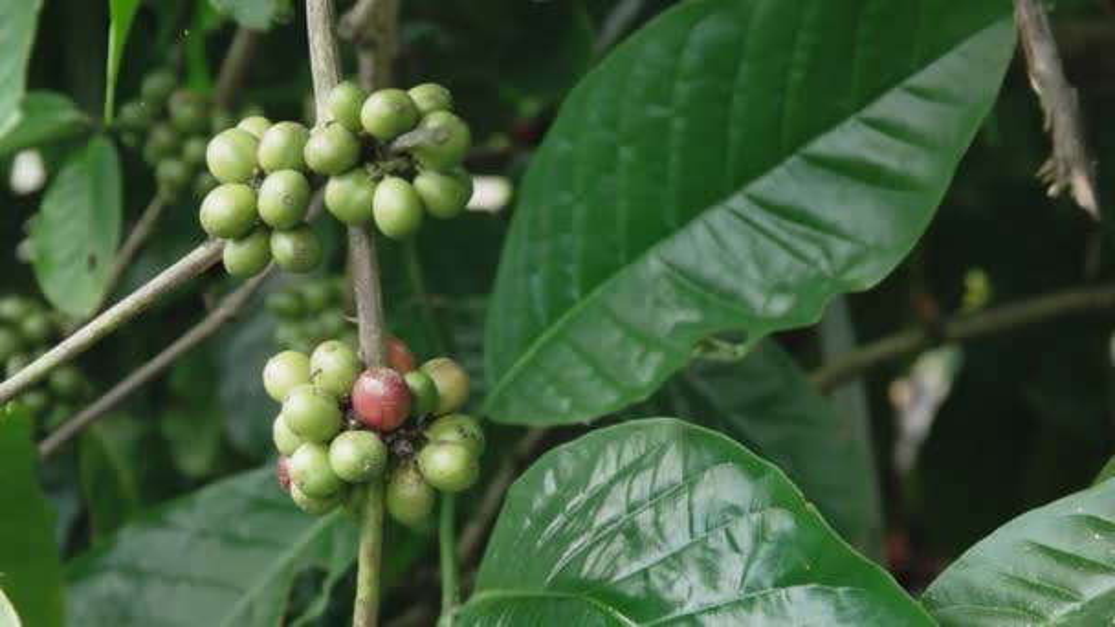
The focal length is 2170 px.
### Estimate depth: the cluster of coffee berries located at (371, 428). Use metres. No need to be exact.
0.40 m

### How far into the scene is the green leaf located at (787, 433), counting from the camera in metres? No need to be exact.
0.56 m

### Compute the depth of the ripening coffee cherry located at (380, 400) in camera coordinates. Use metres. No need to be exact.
0.39 m

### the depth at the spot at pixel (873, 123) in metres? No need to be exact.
0.46 m

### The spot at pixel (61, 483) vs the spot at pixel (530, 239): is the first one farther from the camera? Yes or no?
yes

